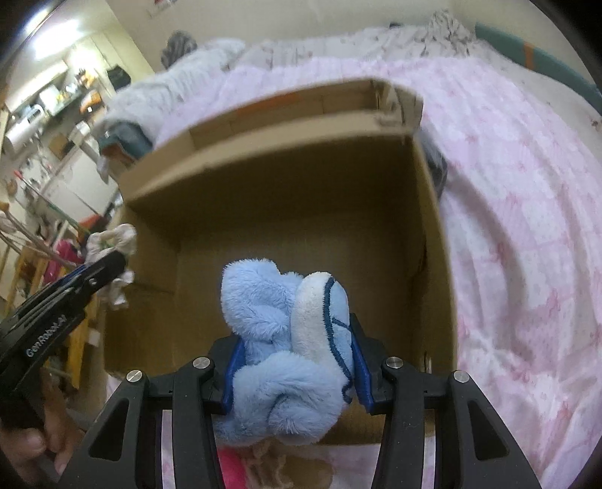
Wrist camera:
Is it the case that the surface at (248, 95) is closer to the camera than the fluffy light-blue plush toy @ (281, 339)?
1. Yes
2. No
2.
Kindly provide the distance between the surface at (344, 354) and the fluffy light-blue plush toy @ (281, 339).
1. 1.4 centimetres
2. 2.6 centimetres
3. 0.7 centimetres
2.
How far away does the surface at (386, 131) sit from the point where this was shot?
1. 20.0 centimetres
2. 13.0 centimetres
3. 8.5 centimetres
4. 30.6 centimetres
2.
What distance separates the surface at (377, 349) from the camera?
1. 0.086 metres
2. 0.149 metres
1.
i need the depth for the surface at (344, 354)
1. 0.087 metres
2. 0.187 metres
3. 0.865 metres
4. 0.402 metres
1.
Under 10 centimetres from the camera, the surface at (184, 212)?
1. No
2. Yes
1.
